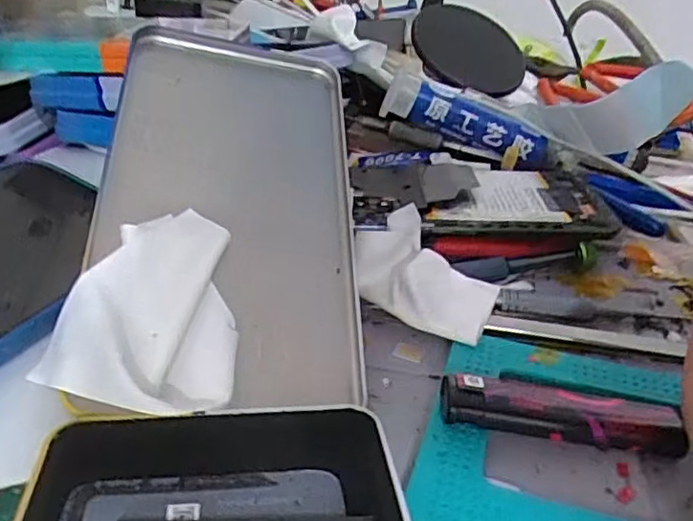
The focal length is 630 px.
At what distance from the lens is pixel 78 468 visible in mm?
175

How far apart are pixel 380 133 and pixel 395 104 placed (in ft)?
0.07

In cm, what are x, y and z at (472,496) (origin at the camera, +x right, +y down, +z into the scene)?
(3.7, 7.0, 18.8)

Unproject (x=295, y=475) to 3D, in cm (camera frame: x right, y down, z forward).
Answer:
(-1.5, 6.2, 18.2)

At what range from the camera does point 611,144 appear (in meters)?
0.38

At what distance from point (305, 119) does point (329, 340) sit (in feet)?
0.40

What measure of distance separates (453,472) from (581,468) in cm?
4.5

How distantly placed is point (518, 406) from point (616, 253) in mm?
160

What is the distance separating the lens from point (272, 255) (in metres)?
0.26

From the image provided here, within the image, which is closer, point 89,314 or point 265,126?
point 89,314

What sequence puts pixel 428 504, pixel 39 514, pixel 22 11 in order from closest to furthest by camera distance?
1. pixel 39 514
2. pixel 428 504
3. pixel 22 11

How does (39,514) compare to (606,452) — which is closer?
(39,514)

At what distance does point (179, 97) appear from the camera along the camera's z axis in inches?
11.29

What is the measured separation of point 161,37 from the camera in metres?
0.30

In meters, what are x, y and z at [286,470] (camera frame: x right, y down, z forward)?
(-0.017, 0.061, 0.183)

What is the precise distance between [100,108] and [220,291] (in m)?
0.13

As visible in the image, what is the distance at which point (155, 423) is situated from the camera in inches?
7.33

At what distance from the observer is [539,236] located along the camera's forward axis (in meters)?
0.31

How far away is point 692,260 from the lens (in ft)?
1.08

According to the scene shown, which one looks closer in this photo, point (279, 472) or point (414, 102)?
point (279, 472)

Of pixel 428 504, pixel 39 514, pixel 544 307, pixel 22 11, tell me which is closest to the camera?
pixel 39 514

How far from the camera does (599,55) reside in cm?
64.5

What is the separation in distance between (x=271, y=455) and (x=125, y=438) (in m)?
0.04
